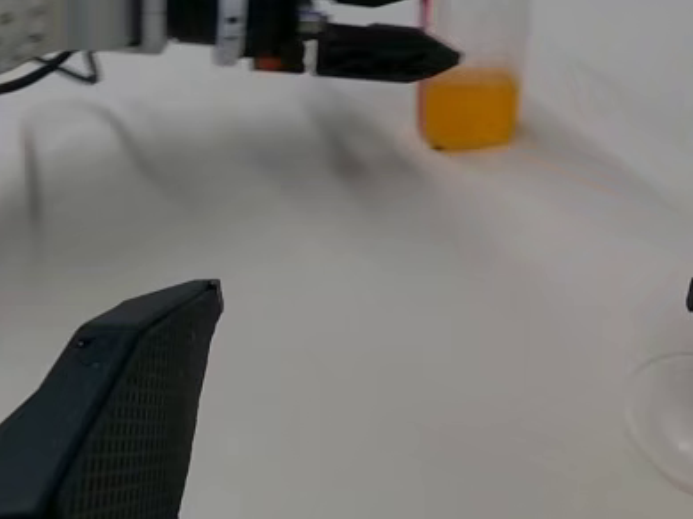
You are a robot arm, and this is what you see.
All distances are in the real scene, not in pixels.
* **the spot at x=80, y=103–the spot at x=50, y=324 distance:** 19.2 cm.
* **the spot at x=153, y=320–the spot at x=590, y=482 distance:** 20.7 cm.
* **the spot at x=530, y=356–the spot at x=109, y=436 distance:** 24.1 cm.
